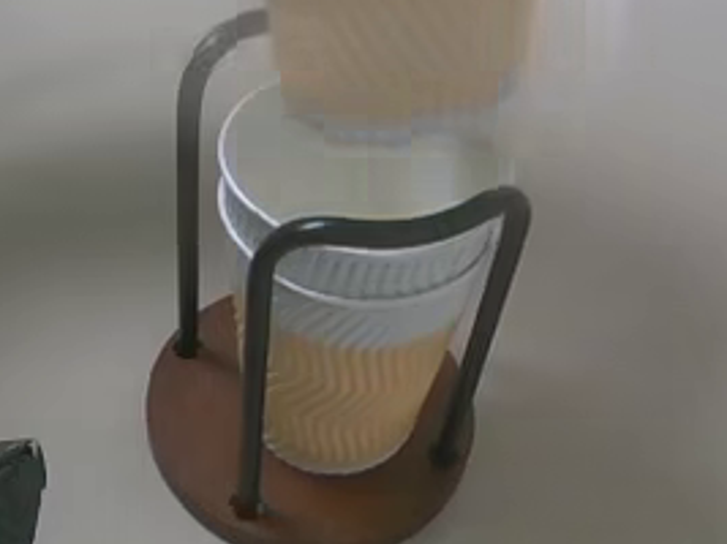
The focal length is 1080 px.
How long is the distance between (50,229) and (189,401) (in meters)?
0.103

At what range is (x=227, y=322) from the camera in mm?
350

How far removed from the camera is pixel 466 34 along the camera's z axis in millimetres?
221

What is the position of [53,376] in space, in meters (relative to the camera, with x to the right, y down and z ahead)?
(-0.100, 0.035, 0.343)

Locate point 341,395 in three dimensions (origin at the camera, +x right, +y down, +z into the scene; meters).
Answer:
(-0.005, 0.032, 0.273)

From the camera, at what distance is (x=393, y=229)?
0.230 meters

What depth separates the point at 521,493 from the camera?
335 millimetres

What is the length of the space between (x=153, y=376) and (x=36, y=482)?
0.238 meters

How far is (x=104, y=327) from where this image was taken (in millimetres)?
360

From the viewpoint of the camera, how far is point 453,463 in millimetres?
322

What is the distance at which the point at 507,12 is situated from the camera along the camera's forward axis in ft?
0.729

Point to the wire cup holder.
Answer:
(300,485)

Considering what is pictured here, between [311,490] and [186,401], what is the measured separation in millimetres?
50

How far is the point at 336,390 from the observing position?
27.0 centimetres

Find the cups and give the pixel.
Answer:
(341, 308)

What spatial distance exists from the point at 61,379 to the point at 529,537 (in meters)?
0.156
